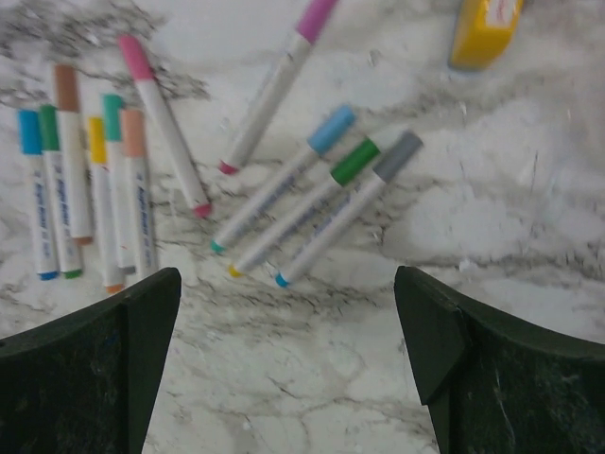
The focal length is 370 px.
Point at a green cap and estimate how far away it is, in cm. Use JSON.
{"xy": [49, 132], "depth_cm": 25.3}
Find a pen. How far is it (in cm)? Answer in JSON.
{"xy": [385, 170], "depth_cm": 21.8}
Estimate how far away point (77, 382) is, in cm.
8.1
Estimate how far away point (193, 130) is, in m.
0.242
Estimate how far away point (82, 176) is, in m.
0.259
